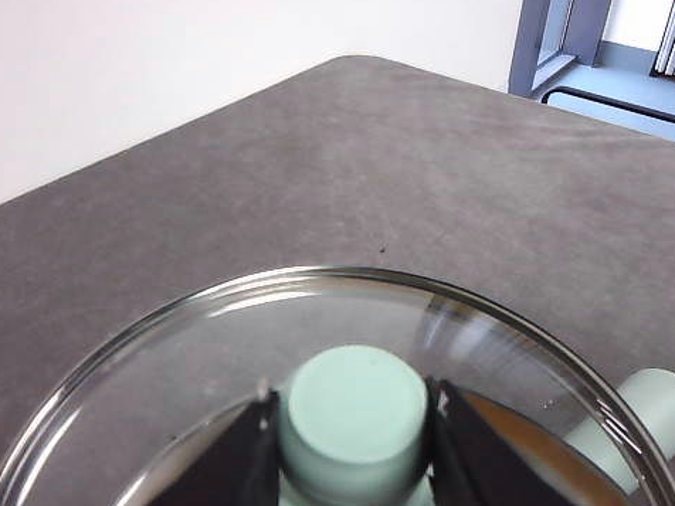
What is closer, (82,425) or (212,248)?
(82,425)

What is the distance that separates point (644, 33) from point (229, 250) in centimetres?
300.6

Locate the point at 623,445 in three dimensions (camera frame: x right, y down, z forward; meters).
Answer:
(0.073, 0.049, 0.164)

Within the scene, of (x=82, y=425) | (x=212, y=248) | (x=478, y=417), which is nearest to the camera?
(x=478, y=417)

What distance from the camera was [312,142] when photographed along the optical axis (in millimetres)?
665

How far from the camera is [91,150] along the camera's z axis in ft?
2.007

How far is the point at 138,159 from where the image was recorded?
0.623m

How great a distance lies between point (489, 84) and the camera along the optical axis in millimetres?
1353

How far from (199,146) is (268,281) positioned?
1.579 feet

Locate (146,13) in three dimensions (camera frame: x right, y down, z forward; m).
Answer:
(-0.176, -0.222, 0.604)

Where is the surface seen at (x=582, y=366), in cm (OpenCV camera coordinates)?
(6.8, 3.2, 17.9)

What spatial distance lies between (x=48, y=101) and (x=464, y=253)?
373 mm

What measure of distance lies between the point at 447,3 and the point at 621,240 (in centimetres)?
66.2

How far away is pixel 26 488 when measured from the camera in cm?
15.2

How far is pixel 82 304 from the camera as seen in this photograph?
456mm

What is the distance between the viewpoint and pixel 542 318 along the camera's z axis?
18.13 inches

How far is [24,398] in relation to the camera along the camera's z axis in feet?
1.271

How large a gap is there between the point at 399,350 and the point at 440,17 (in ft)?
3.204

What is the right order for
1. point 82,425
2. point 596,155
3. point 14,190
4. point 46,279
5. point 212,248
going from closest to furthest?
point 82,425 → point 46,279 → point 212,248 → point 14,190 → point 596,155

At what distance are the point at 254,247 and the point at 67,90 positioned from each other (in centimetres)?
22.2

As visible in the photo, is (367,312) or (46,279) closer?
(367,312)

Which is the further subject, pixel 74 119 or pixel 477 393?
pixel 74 119

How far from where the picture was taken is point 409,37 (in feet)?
3.291
